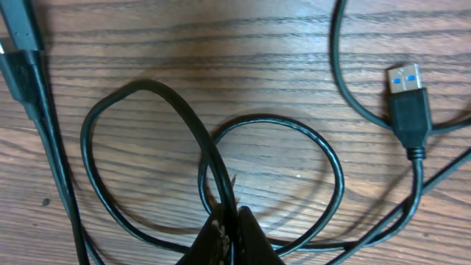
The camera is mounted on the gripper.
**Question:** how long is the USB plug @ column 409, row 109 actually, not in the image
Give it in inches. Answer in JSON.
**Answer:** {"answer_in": 2.0}

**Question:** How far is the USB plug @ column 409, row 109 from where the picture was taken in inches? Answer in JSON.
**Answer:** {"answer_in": 4.8}

